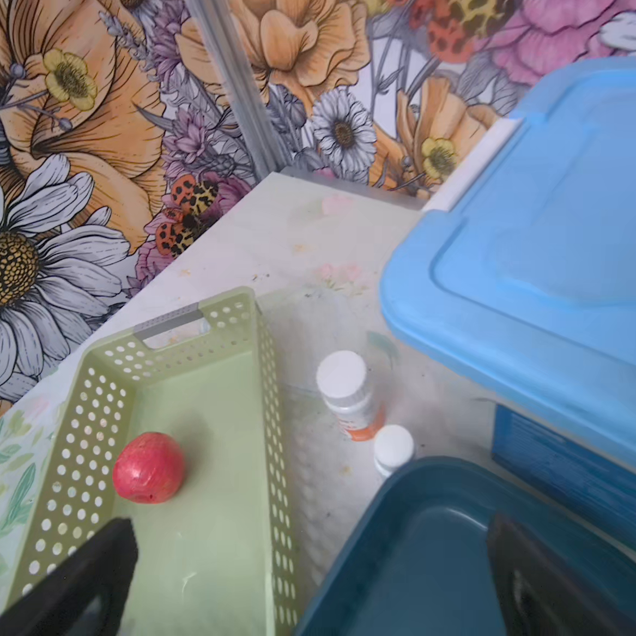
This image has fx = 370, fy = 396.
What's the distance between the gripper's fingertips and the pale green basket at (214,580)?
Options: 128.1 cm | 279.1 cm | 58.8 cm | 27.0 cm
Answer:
27.0 cm
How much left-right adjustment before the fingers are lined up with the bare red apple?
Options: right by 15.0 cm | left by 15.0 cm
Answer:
left by 15.0 cm
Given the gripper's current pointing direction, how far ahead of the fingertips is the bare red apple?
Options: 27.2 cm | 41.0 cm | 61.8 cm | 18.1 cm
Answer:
18.1 cm
